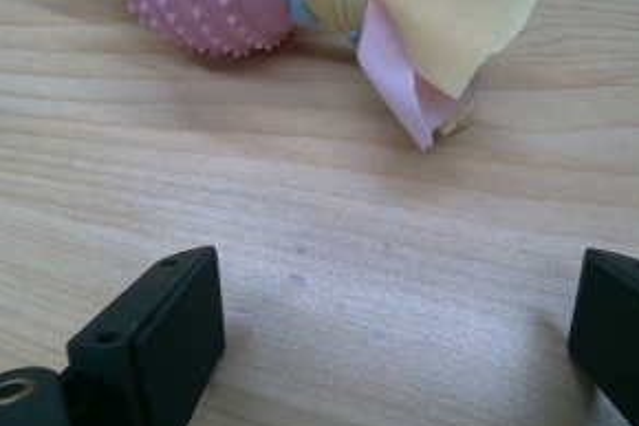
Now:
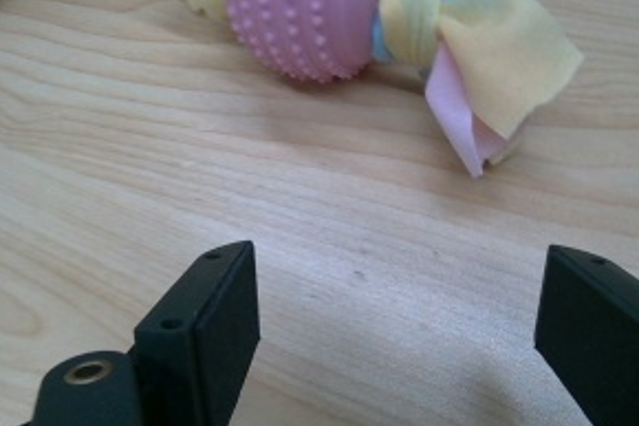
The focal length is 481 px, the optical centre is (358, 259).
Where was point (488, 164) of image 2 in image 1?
[438, 134]
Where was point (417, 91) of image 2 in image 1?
[350, 60]
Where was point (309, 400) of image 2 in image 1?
out of view
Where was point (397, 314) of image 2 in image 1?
[346, 322]
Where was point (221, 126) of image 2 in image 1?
[121, 117]
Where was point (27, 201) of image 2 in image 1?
out of view
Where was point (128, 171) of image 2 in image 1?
[6, 178]
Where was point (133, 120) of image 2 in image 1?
[12, 117]
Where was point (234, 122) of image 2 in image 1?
[137, 111]
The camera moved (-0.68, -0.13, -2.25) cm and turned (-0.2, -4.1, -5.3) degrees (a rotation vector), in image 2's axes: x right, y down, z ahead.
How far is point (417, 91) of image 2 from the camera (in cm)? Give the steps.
Same point in image 1: (350, 60)
Lens distortion: small
Without the rotation = (350, 60) rotated by (0.2, 4.1, 5.3) degrees = (403, 59)
Parallax in y = 59 − 91 = -32 px
Pixels from centre = 59 − 259 = -200 px
Depth = (focal length × move down − pixels from centre × move ahead) / parallax = (481 × (-0.13) − (-200) × (-2.25)) / (-32) = (-62.53 − 450) / (-32) = -512.53 / (-32) = 16.0 cm
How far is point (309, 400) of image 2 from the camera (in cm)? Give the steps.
Same point in image 1: out of view, so can't triangulate
Estimated depth ≈ 11.7 cm
